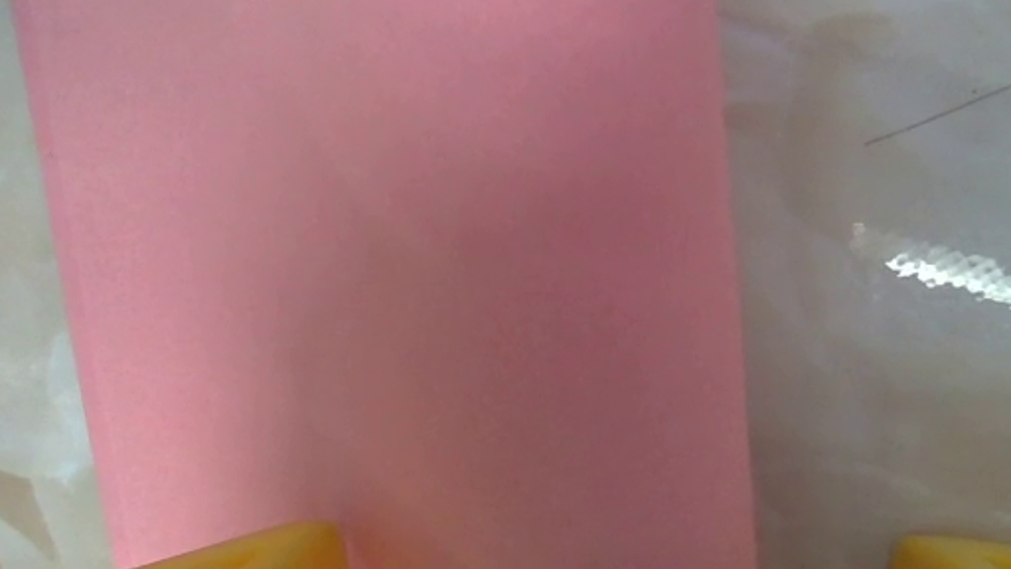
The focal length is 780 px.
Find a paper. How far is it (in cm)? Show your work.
Position in the image: (403, 178)
Edges: (61, 278), (731, 232)
Size in pixels = sqrt((731 - 61)^2 + (278 - 232)^2) = 672 px
Actual size: about 7.8 cm
Distance from the camera = focal length * actual size / size in pixels = 780 * 7.8 / 672 = 9.1 cm
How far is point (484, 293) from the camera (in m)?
0.085
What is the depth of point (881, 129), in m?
0.077
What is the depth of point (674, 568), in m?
0.088
